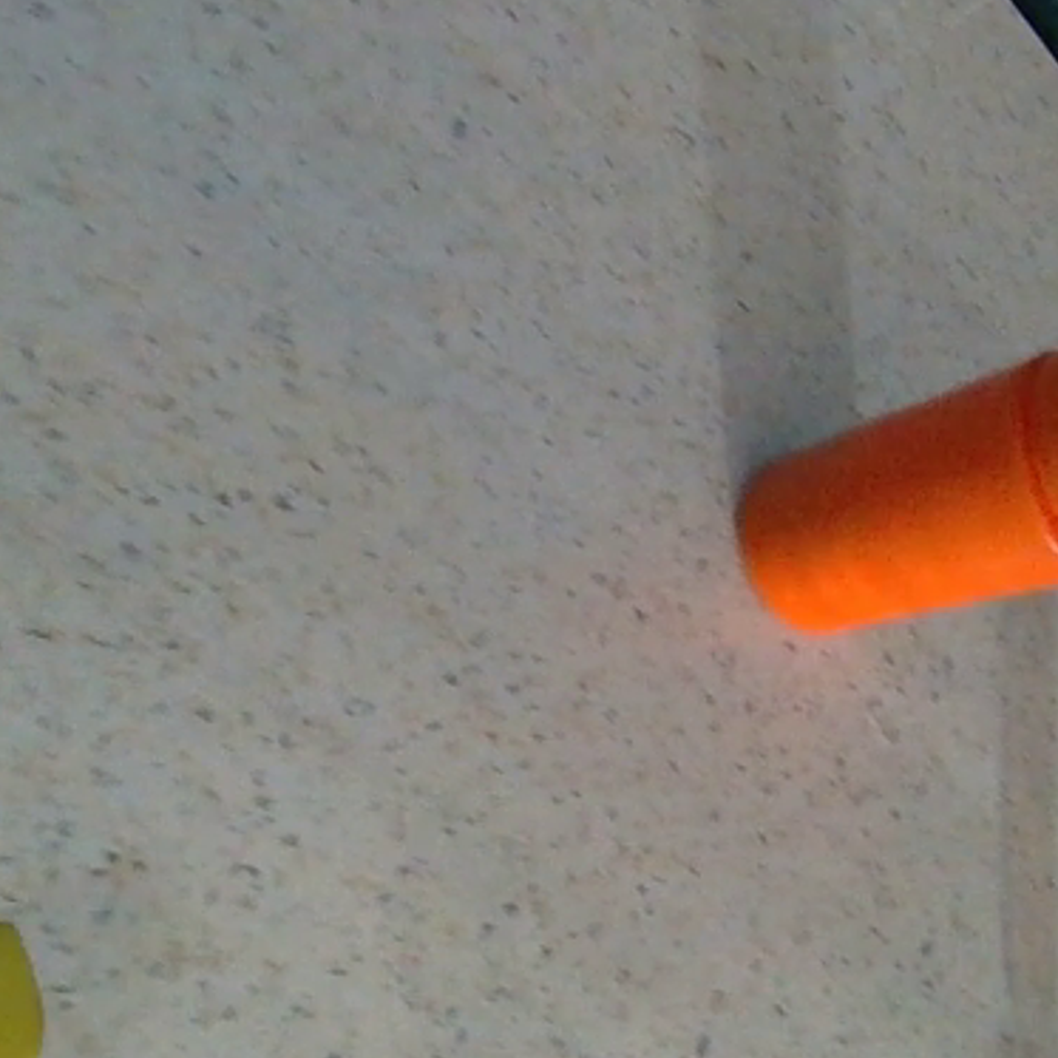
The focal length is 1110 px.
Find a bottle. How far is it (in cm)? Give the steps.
Position in the image: (991, 483)
Opposite edges: (953, 392), (1026, 592)
Span in the image = sqrt((1026 - 953)^2 + (592 - 392)^2) = 213 px
Real span ≈ 4.8 cm
Distance from the camera = focal length * real span / span in the image = 1110 * 4.8 / 213 = 25.0 cm
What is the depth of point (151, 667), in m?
0.213
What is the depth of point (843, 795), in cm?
30.7
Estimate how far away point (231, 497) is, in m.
0.227
